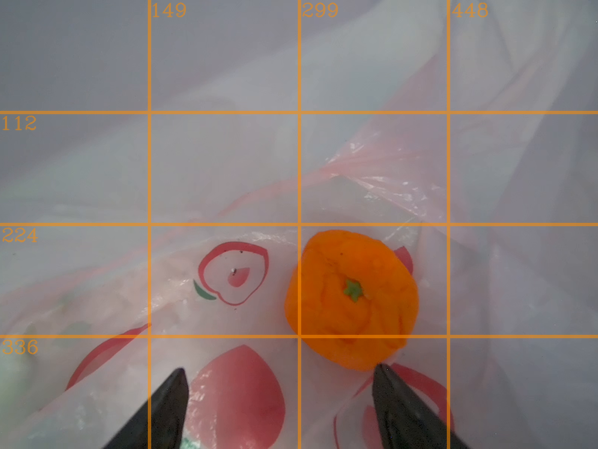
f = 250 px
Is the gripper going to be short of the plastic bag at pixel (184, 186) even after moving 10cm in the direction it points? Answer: yep
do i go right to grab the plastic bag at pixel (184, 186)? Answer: nope
